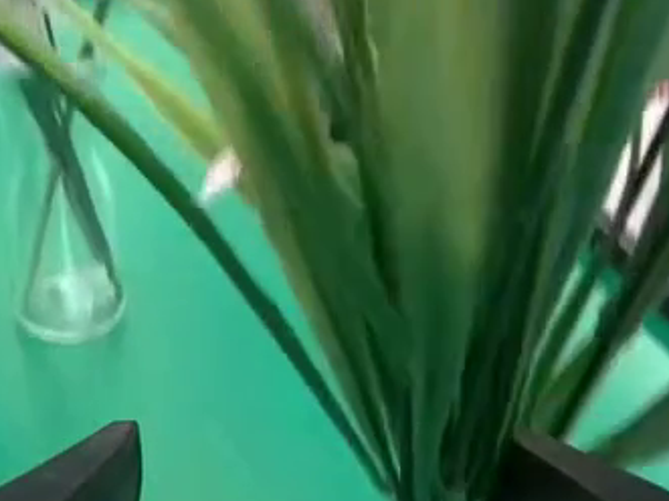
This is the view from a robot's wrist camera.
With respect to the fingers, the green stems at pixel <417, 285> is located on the right.
